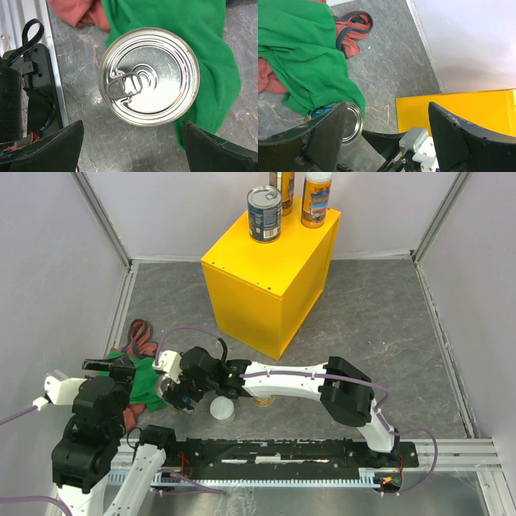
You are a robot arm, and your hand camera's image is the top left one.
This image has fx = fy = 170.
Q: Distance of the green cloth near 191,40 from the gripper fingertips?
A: Something like 5.7 in.
